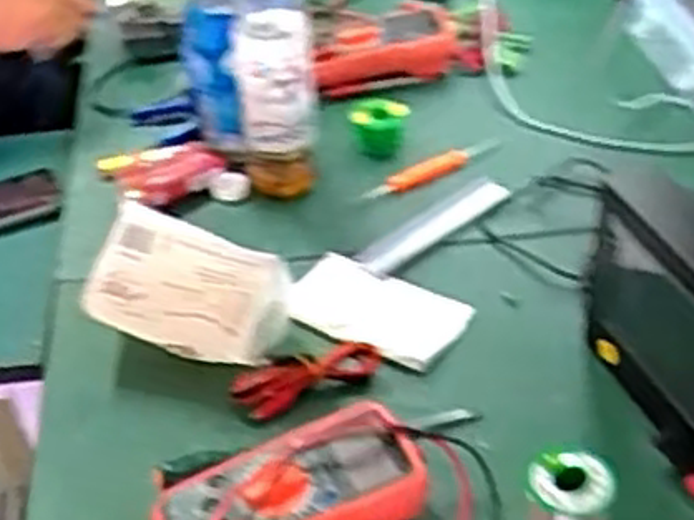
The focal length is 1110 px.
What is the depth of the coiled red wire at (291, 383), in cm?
83.3
